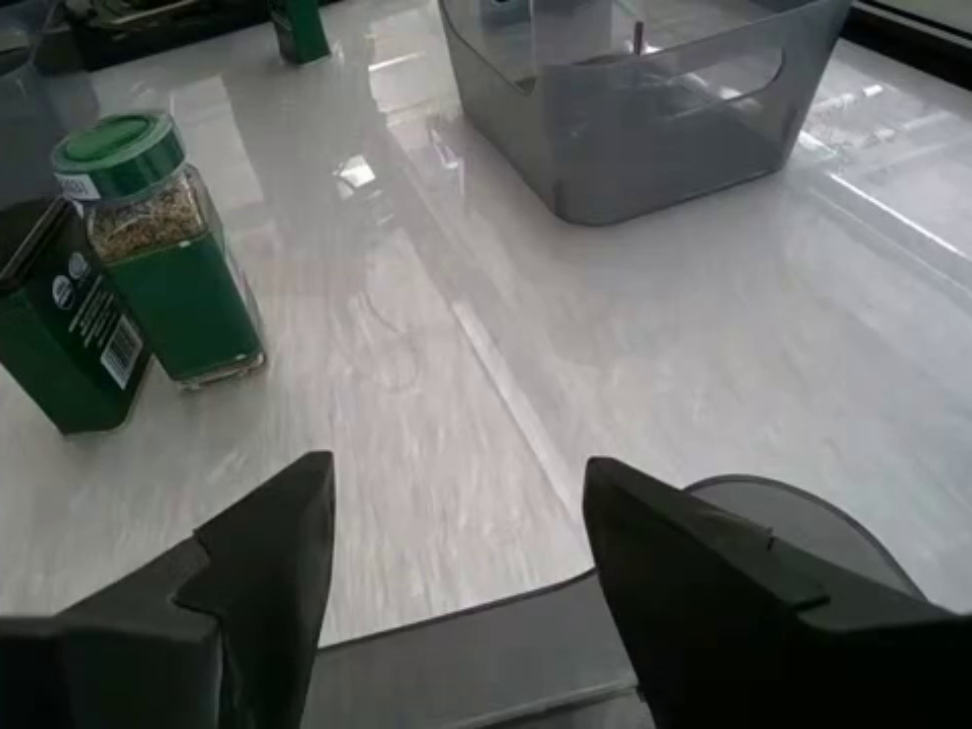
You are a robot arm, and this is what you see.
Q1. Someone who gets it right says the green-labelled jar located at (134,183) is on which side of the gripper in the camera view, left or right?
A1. Left

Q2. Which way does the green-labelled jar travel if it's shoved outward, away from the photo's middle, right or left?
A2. Left

